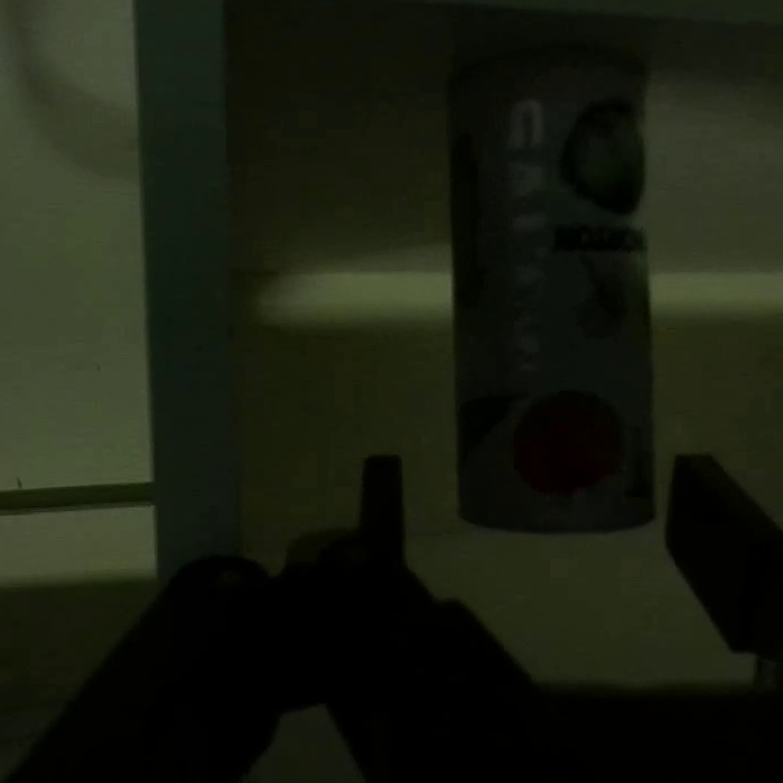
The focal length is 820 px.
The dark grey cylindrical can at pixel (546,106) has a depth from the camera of 0.152 m.
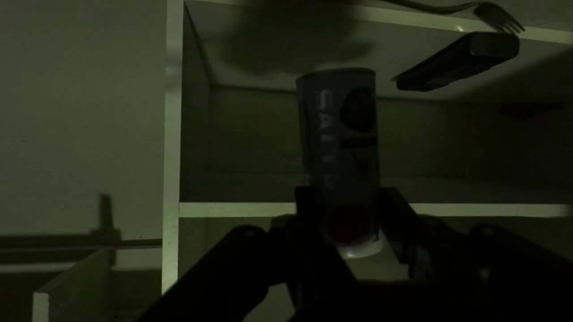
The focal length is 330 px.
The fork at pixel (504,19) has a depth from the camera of 0.302 m.
